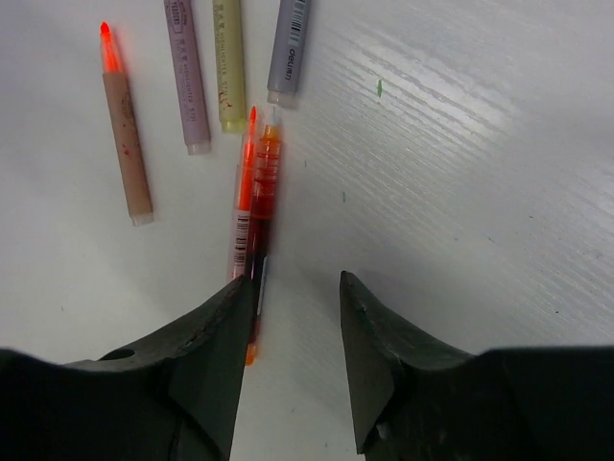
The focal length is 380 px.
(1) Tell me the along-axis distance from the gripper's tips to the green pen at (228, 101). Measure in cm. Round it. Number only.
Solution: 6
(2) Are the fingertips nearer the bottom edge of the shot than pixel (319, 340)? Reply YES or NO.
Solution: NO
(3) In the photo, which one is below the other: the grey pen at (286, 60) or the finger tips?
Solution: the finger tips
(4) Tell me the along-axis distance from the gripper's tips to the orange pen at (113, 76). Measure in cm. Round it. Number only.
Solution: 10
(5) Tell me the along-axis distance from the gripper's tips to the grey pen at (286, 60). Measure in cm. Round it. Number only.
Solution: 6
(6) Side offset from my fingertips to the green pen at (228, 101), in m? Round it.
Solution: left: 0.03
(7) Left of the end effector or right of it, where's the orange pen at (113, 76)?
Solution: left
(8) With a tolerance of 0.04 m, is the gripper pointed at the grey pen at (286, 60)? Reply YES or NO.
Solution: NO
